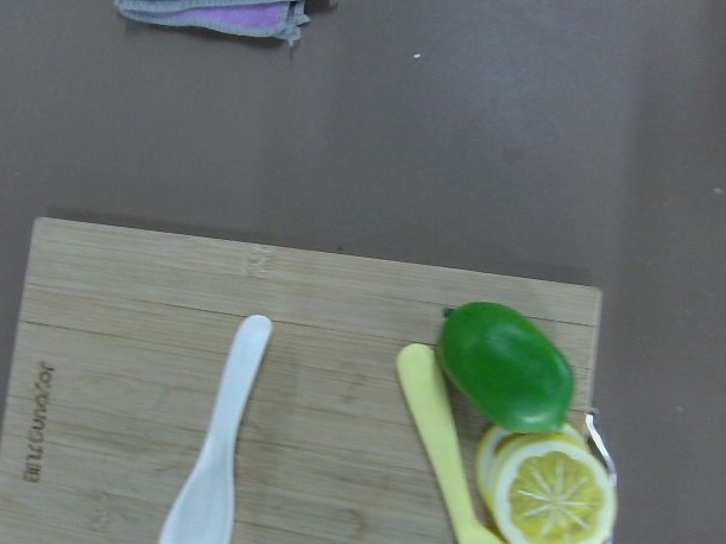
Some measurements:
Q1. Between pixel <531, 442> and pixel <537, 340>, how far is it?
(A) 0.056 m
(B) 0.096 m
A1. A

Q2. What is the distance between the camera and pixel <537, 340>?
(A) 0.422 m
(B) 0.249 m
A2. B

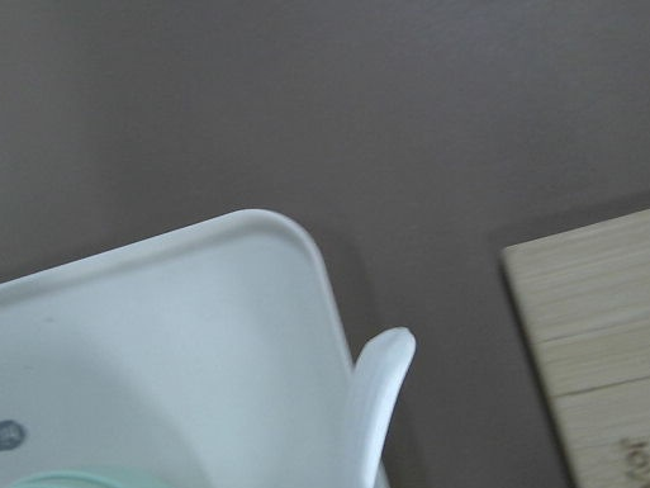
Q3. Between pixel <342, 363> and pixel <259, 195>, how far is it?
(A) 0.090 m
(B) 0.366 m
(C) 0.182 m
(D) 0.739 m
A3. A

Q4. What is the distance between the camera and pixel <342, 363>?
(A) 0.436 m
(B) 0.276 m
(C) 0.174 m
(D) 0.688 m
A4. B

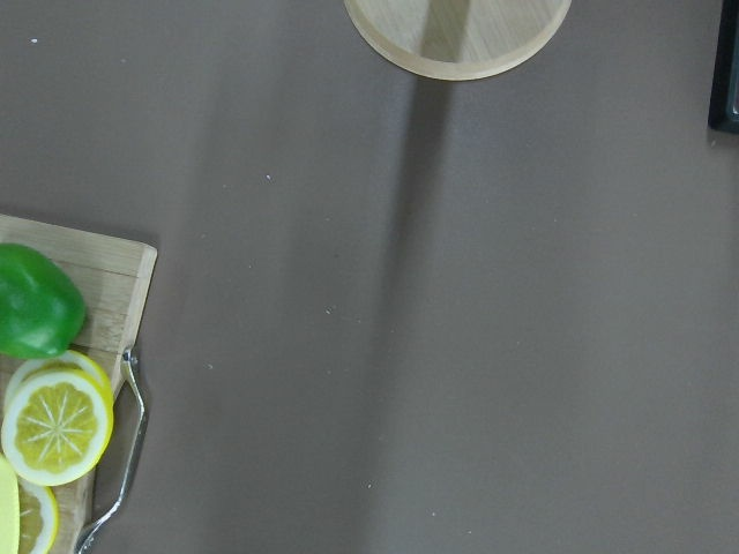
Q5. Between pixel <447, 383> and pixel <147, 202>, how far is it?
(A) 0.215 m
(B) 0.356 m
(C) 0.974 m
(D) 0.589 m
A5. A

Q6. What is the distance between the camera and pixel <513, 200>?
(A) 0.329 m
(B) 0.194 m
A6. A

